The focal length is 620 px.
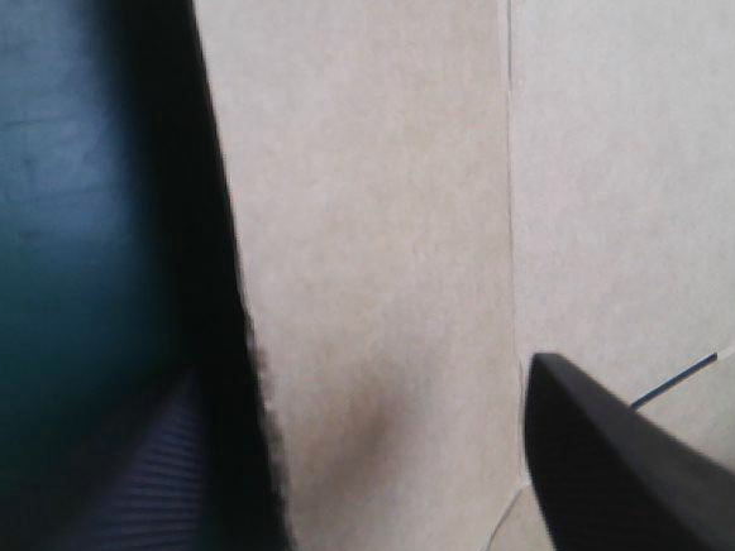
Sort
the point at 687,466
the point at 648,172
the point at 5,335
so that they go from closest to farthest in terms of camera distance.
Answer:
1. the point at 687,466
2. the point at 5,335
3. the point at 648,172

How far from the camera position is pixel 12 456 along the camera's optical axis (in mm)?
114

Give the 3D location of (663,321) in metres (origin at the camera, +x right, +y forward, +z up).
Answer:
(0.113, 0.243, -0.017)

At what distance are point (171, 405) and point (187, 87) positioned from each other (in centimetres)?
5.9

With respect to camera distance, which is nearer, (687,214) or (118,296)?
(118,296)

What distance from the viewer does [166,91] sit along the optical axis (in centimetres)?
11.6

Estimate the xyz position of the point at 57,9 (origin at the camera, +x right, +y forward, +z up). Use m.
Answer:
(-0.052, 0.104, 0.045)

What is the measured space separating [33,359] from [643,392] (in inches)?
8.33

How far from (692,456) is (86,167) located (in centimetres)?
10.5

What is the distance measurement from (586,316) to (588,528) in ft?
0.419

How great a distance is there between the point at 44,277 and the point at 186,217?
0.089 ft

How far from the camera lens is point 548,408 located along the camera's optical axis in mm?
107

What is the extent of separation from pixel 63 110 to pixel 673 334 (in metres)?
0.229

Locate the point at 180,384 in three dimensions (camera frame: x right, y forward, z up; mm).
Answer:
(-32, 107, -18)

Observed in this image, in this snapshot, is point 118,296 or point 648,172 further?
point 648,172

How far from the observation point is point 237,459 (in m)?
0.140

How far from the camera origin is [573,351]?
21.3 centimetres

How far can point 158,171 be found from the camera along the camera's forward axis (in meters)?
0.118

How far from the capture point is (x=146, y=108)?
0.115 meters

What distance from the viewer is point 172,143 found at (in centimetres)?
11.9

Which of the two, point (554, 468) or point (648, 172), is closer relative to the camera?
point (554, 468)

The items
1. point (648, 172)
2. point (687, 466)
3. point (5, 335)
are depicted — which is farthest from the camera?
point (648, 172)

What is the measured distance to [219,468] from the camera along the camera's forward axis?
0.138 m
